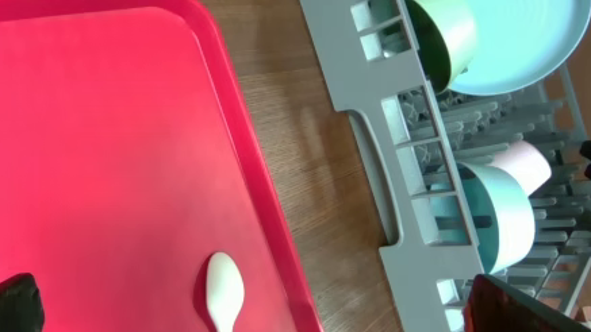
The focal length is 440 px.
(1) Could you check which is nearer to the camera, point (118, 305) or point (495, 269)?
Solution: point (118, 305)
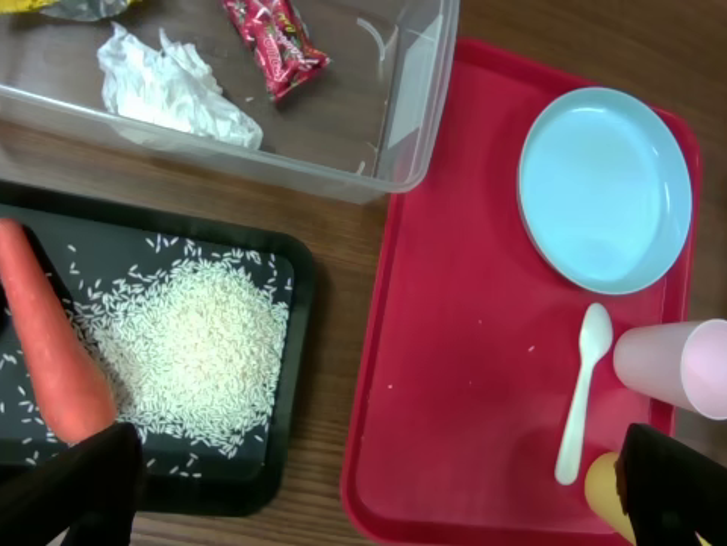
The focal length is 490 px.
(2) Could you check which is nearer to the camera, point (82, 185) or point (576, 413)?
Solution: point (82, 185)
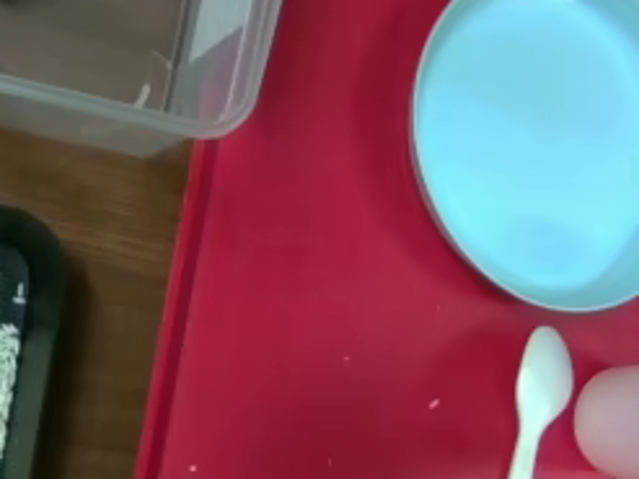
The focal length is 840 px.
(3) Could you check which is nearer to the camera, point (182, 345) or point (606, 60)?
Solution: point (182, 345)
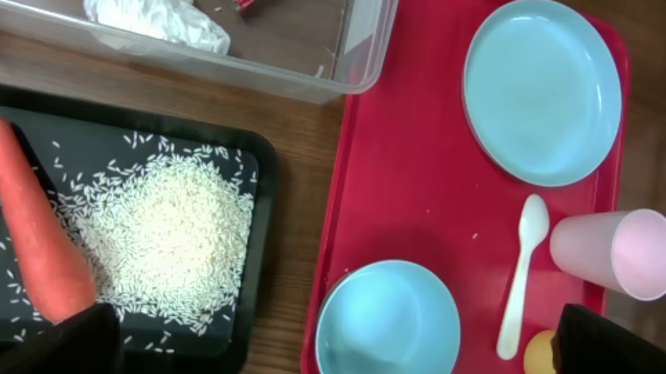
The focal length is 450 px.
(4) Could you check which is nearer to the camera, point (143, 160) or point (522, 331)?
Solution: point (143, 160)
